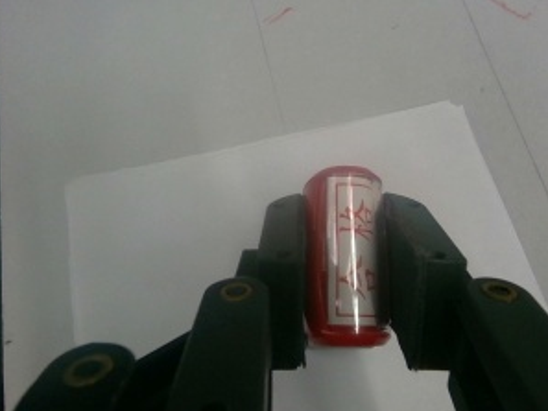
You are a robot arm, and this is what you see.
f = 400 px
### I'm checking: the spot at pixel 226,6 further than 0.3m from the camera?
no

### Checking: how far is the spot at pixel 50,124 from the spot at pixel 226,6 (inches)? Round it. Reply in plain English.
Between the spot at pixel 50,124 and the spot at pixel 226,6, the distance is 3in.

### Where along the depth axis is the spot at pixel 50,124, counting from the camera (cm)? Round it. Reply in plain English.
The spot at pixel 50,124 lies at roughly 16cm from the camera.

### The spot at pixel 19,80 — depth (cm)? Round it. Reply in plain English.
Measured from the camera, the spot at pixel 19,80 is 17cm away.

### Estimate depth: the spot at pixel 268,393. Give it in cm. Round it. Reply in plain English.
The spot at pixel 268,393 appears at a camera distance of 5cm.

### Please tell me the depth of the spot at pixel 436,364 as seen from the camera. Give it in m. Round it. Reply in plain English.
The spot at pixel 436,364 sits 0.08m from the camera.

